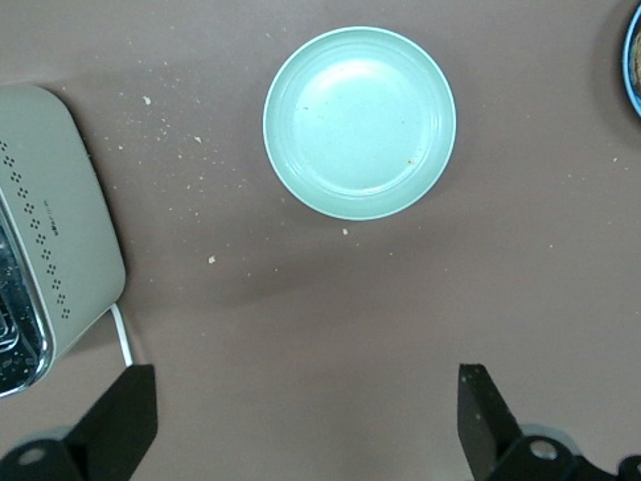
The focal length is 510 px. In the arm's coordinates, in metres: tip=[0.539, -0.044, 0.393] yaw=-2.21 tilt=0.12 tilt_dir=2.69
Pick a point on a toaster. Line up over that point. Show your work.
Toaster: pixel (17, 260)
Going straight down, the gripper lands at: (322, 163)
Error right in the picture ≈ -0.227 m
Error up in the picture ≈ -0.037 m
Picture right, in the arm's axes = (cos(yaw), sin(yaw)) = (cos(-2.21), sin(-2.21)) = (-0.597, -0.803)
Picture up, in the arm's axes = (-sin(yaw), cos(yaw)) = (0.803, -0.597)
Move = error right * picture right + error up * picture up = -0.227 * (-0.597, -0.803) + (-0.037) * (0.803, -0.597) = (0.106, 0.204) m
Target = tip + move = (0.539, -0.044) + (0.106, 0.204) = (0.645, 0.160) m
Length of the move = sqrt(0.106^2 + 0.204^2) = 0.230 m
Lined up to begin with (within 0.02 m)? 0.230 >= 0.02, so no
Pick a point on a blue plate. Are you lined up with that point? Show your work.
Blue plate: pixel (358, 112)
Going straight down, the gripper lands at: (322, 163)
Error right in the picture ≈ 0.040 m
Error up in the picture ≈ 0.052 m
Picture right, in the arm's axes = (cos(yaw), sin(yaw)) = (cos(-2.21), sin(-2.21)) = (-0.597, -0.803)
Picture up, in the arm's axes = (-sin(yaw), cos(yaw)) = (0.803, -0.597)
Move = error right * picture right + error up * picture up = 0.040 * (-0.597, -0.803) + 0.052 * (0.803, -0.597) = (0.018, -0.063) m
Target = tip + move = (0.539, -0.044) + (0.018, -0.063) = (0.557, -0.107) m
Length of the move = sqrt(0.018^2 + (-0.063)^2) = 0.066 m
Lined up (within 0.02 m)? 0.066 >= 0.02, so no
